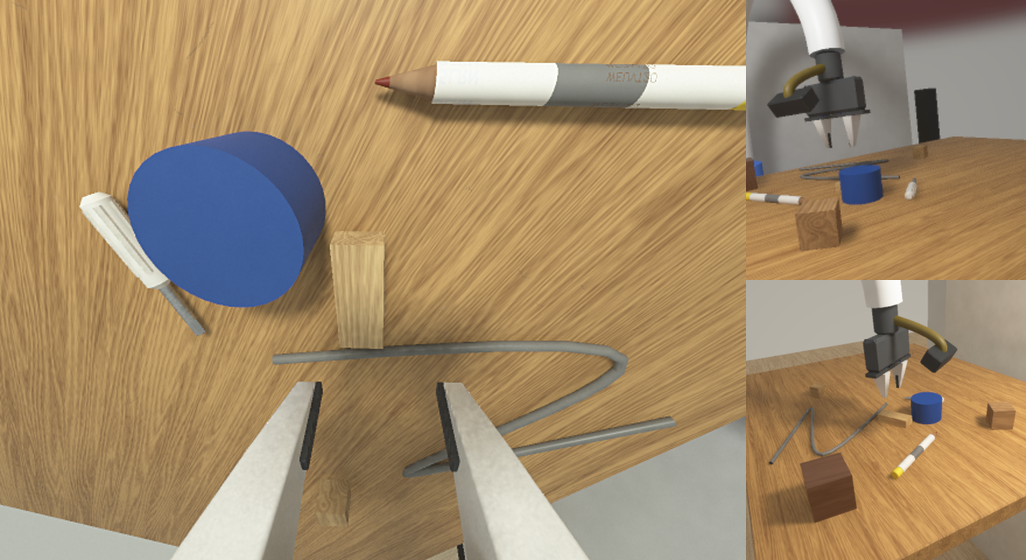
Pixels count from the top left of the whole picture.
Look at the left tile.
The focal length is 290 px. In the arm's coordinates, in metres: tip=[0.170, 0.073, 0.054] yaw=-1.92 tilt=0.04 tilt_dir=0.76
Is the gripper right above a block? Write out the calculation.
Block: pixel (359, 287)
Spot straight below the gripper: (383, 295)
Gap right in the image ≈ -0.011 m
Gap up in the image ≈ 0.004 m
Image right, in the arm's axes = (cos(yaw), sin(yaw)) = (cos(-1.92), sin(-1.92)) = (-0.342, -0.940)
Image up, in the arm's axes = (-sin(yaw), cos(yaw)) = (0.940, -0.342)
Move = gap right × image right + gap up × image up = -0.011 × (-0.342, -0.940) + 0.004 × (0.940, -0.342) = (0.008, 0.009) m
New position = tip + move = (0.170, 0.073) + (0.008, 0.009) = (0.178, 0.082) m
Length of the move = √(0.008² + 0.009²) = 0.012 m
Lined up (within 0.02 m)? 0.012 < 0.02, so yes
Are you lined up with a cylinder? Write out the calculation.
Cylinder: pixel (229, 216)
Spot straight below the gripper: (383, 295)
Gap right in the image ≈ -0.051 m
Gap up in the image ≈ 0.049 m
Image right, in the arm's axes = (cos(yaw), sin(yaw)) = (cos(-1.92), sin(-1.92)) = (-0.342, -0.940)
Image up, in the arm's axes = (-sin(yaw), cos(yaw)) = (0.940, -0.342)
Move = gap right × image right + gap up × image up = -0.051 × (-0.342, -0.940) + 0.049 × (0.940, -0.342) = (0.064, 0.031) m
New position = tip + move = (0.170, 0.073) + (0.064, 0.031) = (0.234, 0.104) m
Length of the move = √(0.064² + 0.031²) = 0.071 m
Lined up (within 0.02 m)? 0.071 ≥ 0.02, so no
